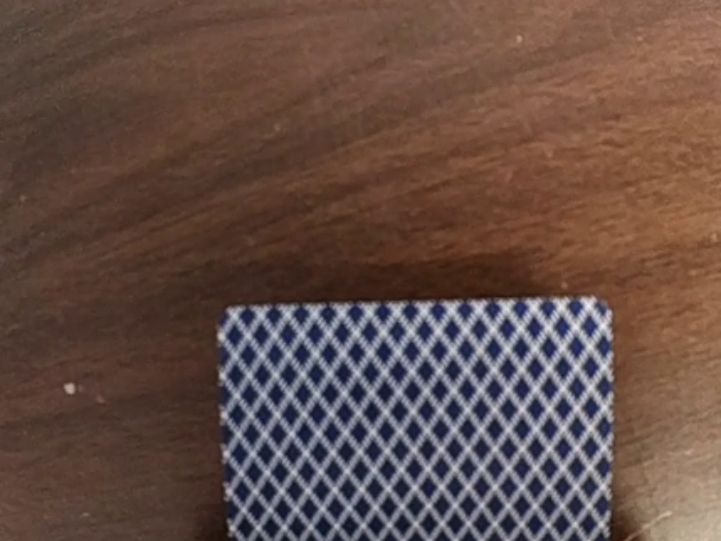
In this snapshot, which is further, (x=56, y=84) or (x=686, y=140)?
(x=56, y=84)

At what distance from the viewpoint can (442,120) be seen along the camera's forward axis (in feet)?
0.33

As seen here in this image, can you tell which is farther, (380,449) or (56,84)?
(56,84)

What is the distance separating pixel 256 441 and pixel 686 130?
9.6 centimetres

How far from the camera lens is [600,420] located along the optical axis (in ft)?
0.25

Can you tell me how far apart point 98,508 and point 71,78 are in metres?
0.10

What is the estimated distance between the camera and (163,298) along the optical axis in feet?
0.35

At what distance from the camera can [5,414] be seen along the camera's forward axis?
11.0 cm

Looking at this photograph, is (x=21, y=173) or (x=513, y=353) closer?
(x=513, y=353)

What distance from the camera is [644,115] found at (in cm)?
9.6

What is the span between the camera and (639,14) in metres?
0.10

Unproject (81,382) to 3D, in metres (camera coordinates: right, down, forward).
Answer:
(-0.059, 0.022, 0.107)

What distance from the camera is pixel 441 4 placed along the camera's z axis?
0.10m

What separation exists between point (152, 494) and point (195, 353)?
0.03 metres

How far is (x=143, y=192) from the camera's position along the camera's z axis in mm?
109

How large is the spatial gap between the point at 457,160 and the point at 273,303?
42 millimetres

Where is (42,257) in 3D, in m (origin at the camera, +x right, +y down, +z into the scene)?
(-0.070, -0.004, 0.111)

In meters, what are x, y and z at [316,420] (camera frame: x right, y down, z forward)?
(-0.007, 0.022, 0.083)

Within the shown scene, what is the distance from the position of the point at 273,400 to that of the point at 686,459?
0.249 ft

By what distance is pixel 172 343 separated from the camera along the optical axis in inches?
4.13

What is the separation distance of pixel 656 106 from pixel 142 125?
102 millimetres
